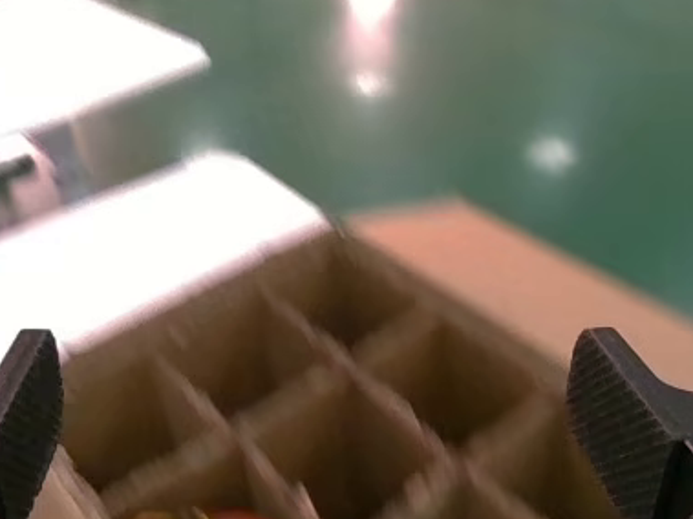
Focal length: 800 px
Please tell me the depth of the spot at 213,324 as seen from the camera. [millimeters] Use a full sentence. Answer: By my estimate, the spot at 213,324 is 510 mm from the camera.
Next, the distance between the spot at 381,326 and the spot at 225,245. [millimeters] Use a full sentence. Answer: A straight line from the spot at 381,326 to the spot at 225,245 would be 453 mm long.
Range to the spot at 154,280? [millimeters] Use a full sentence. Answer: Looking through the camera, the spot at 154,280 is about 907 mm away.
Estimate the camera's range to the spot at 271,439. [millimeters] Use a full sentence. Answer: The depth at the spot at 271,439 is 445 mm.
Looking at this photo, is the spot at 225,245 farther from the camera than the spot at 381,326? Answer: Yes.
